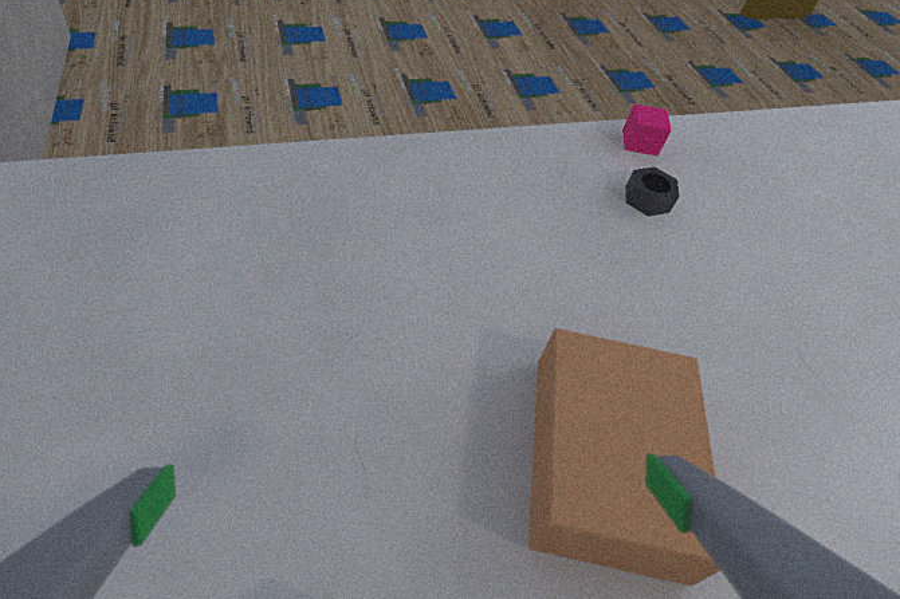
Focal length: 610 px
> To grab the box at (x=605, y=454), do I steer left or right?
Pretty sure it's right.
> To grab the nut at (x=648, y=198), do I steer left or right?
Pretty sure it's right.
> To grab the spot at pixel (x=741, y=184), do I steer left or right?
Pretty sure it's right.
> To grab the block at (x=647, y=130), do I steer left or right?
Pretty sure it's right.
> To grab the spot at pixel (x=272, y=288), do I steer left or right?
Pretty sure it's left.
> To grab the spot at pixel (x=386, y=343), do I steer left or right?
Pretty sure it's left.
